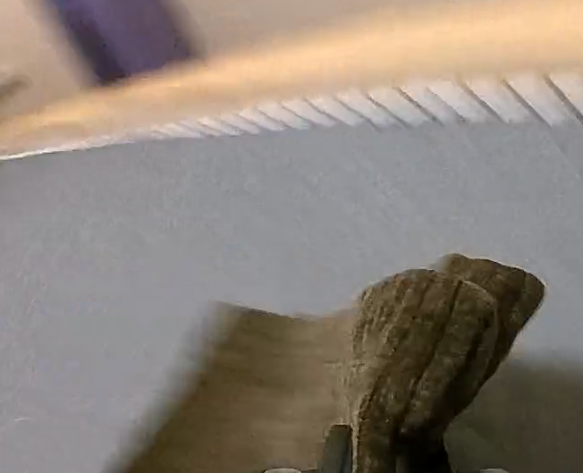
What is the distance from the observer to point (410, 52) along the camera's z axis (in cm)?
68.5

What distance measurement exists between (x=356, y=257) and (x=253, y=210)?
17.2 centimetres

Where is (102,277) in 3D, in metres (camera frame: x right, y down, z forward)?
(-0.202, 0.041, 0.689)

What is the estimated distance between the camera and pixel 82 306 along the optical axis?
658 mm

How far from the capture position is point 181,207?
0.731 metres

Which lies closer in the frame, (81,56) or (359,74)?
(359,74)

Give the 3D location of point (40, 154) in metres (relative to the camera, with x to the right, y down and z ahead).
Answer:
(-0.523, -0.175, 1.312)

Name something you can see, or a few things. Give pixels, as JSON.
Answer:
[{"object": "pants", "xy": [440, 349]}]

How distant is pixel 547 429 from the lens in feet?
0.986

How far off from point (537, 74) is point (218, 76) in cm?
50.4

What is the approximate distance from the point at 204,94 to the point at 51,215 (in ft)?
0.952

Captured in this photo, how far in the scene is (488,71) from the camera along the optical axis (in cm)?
61.3

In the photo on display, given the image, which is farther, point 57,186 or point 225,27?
point 225,27

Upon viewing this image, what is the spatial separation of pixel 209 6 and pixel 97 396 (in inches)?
38.60

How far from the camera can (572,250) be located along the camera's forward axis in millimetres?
396

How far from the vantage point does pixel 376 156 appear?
61.8cm

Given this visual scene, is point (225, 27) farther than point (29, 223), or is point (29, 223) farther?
point (225, 27)

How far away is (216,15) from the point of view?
1300mm
